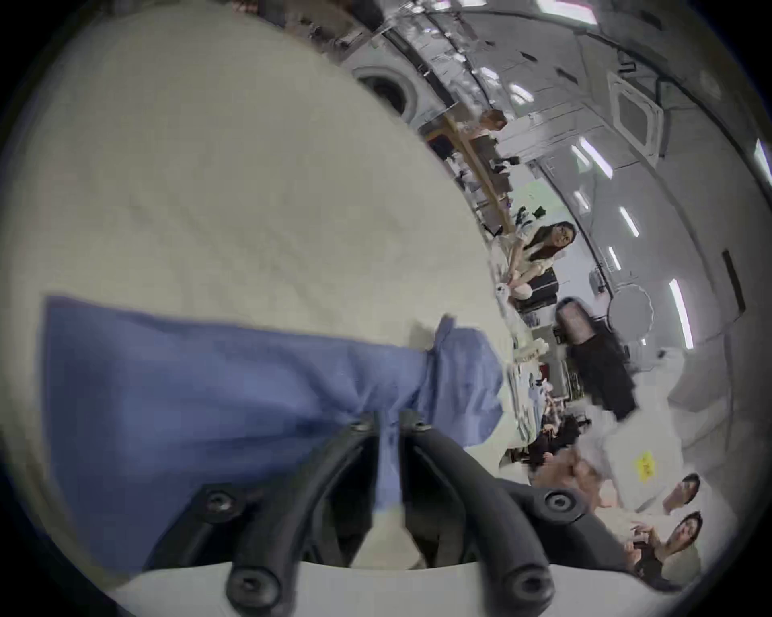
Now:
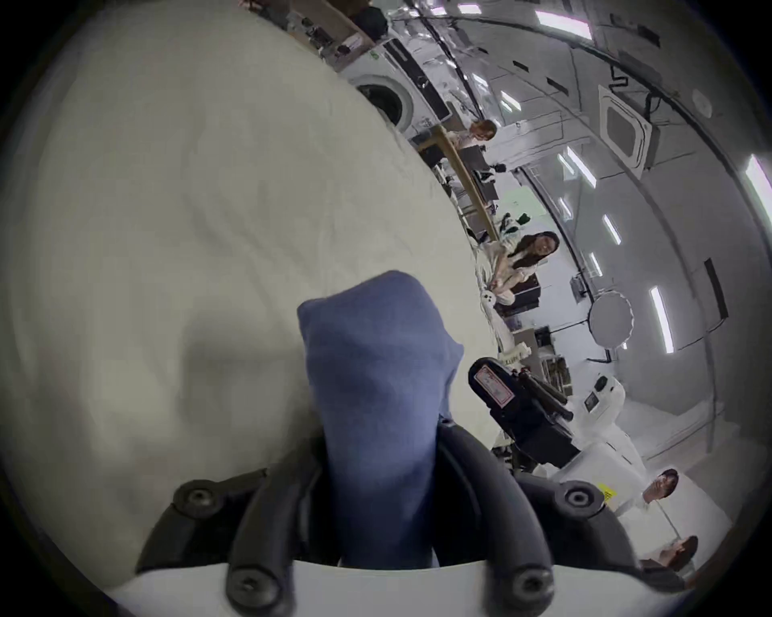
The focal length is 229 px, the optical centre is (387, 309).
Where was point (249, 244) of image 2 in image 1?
[199, 221]
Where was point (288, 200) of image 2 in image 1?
[253, 176]
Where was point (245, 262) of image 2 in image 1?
[192, 240]
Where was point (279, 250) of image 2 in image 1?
[235, 226]
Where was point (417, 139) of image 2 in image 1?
[424, 130]
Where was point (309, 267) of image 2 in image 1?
[270, 245]
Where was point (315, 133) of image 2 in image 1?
[297, 115]
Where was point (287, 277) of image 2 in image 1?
[240, 255]
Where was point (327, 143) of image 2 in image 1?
[312, 124]
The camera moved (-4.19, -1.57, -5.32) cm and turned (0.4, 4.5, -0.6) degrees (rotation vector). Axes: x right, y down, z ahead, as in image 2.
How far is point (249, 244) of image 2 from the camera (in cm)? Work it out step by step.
Match in image 1: (199, 221)
Lens distortion: too large to triangulate
Depth by eye ≈ 18.5 cm
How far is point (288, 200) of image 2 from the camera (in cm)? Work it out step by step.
Match in image 1: (253, 176)
Lens distortion: too large to triangulate
Depth by eye ≈ 24.1 cm
